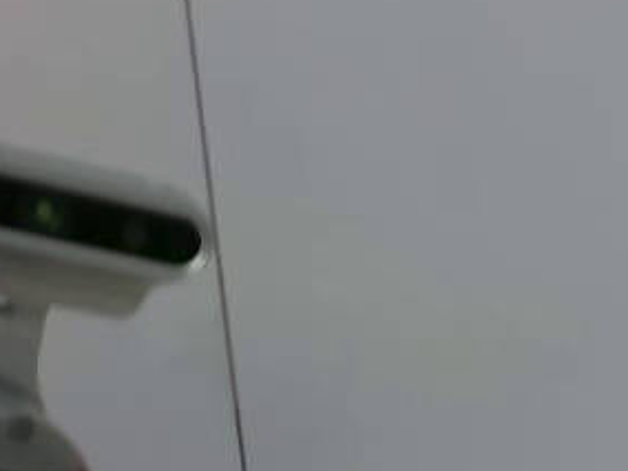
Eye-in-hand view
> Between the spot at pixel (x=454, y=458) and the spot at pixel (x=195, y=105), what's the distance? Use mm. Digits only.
308
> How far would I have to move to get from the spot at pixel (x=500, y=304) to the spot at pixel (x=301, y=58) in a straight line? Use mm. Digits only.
222
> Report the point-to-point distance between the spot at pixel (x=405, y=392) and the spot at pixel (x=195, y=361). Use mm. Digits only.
152
